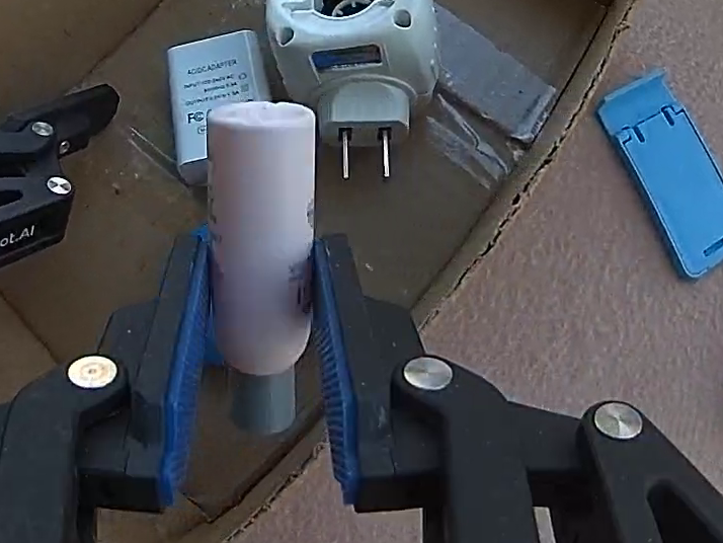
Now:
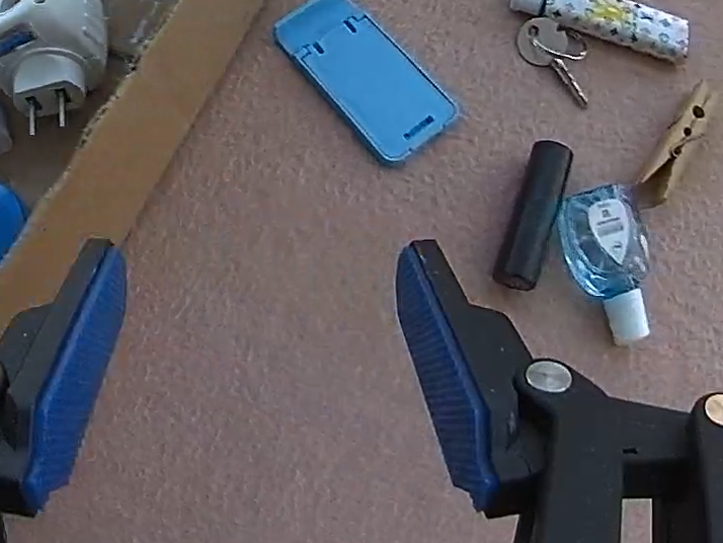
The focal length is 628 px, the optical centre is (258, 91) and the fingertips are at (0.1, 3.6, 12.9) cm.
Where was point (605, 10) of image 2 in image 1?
out of view
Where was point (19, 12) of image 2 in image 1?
[370, 29]
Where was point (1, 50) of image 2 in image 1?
[327, 64]
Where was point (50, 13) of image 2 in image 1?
[408, 41]
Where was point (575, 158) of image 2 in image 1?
out of view
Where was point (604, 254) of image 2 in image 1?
out of view
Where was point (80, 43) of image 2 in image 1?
[422, 77]
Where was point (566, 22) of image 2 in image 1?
out of view
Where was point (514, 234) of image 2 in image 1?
out of view
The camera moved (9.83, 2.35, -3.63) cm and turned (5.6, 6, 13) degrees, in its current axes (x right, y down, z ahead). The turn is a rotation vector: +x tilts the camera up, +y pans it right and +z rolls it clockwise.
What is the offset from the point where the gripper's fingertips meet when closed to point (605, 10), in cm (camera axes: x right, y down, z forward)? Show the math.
Same point in image 1: out of view, so can't triangulate
Depth ≈ 23.1 cm
Right of the camera ≈ 14.4 cm
Down from the camera ≈ -3.4 cm
Offset = (right, down, depth) − fingertips = (14.4, -3.4, 23.1) − (0.1, 3.6, 12.9) = (14.3, -7.0, 10.2) cm
Would the fingertips close on that exact spot? no
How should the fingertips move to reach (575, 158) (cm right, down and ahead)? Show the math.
Same point in image 1: out of view, so can't triangulate
Depth ≈ 21.3 cm
Right of the camera ≈ 11.9 cm
Down from the camera ≈ 2.5 cm
Offset = (right, down, depth) − fingertips = (11.9, 2.5, 21.3) − (0.1, 3.6, 12.9) = (11.8, -1.1, 8.4) cm
Would the fingertips close on that exact spot? no
